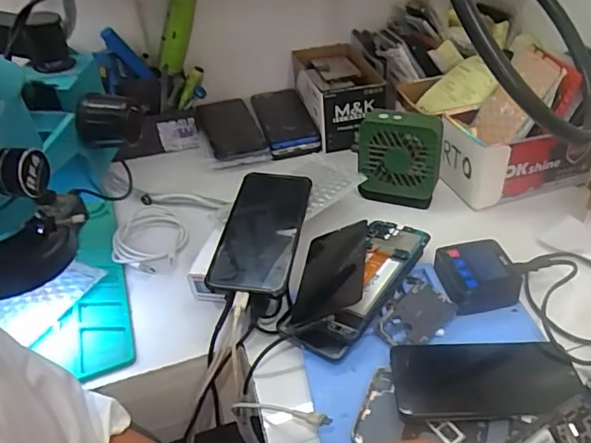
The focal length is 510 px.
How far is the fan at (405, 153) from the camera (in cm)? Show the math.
Opposite edges: (399, 110), (399, 205)
Real size ≈ 11.6 cm
Apparent size = 205 − 110 = 95 px
Depth = focal length × real size / apparent size = 510 × 11.6 / 95 = 62.3 cm
